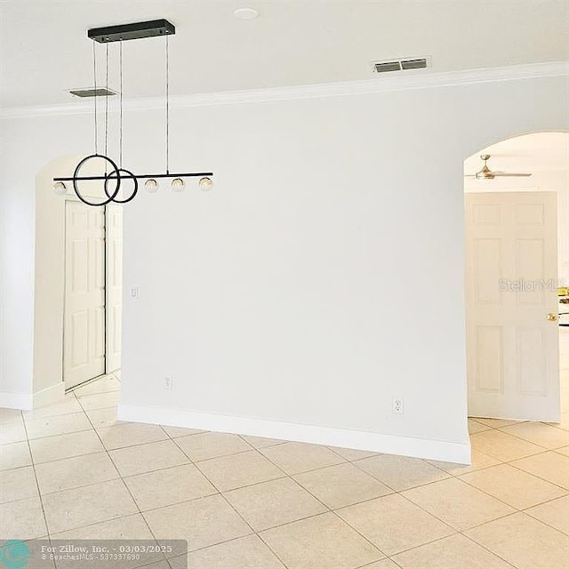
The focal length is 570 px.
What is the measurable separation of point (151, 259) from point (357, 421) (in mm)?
2119

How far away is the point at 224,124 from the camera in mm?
4449

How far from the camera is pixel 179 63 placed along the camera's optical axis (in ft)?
12.1

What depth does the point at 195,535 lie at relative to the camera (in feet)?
9.57

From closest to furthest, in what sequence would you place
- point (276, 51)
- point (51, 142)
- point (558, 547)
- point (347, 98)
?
point (558, 547) < point (276, 51) < point (347, 98) < point (51, 142)

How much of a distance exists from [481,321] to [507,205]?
1010 mm

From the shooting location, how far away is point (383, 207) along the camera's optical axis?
4.07 metres

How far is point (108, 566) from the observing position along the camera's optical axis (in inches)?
104

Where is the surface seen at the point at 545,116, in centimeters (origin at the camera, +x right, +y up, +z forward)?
(170, 109, 369)

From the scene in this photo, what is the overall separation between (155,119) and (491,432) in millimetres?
3704

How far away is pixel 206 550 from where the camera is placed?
2.77 m

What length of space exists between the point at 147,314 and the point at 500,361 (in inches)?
119

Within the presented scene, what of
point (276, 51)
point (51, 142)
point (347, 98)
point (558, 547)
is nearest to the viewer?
point (558, 547)

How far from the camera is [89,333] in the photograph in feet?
20.1

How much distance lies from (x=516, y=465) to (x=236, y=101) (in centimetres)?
334

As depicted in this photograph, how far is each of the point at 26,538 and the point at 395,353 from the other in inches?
100

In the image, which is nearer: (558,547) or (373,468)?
(558,547)

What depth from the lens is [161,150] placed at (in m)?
4.64

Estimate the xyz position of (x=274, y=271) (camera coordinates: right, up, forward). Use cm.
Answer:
(-8, 10, 435)

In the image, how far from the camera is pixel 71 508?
10.5 ft

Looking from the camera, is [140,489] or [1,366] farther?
[1,366]

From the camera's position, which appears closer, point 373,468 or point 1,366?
point 373,468

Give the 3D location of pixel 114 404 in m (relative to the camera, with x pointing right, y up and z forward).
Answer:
(-1.61, -1.13, 5.34)
